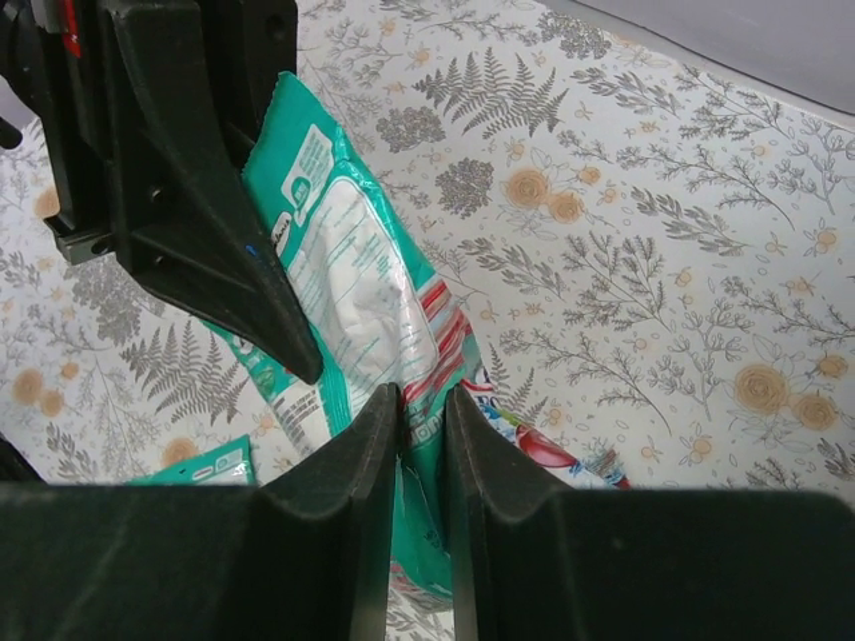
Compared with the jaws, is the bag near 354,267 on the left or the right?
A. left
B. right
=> A. left
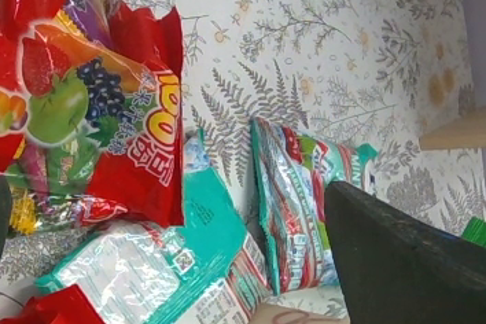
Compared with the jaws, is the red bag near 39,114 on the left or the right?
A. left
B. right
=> A. left
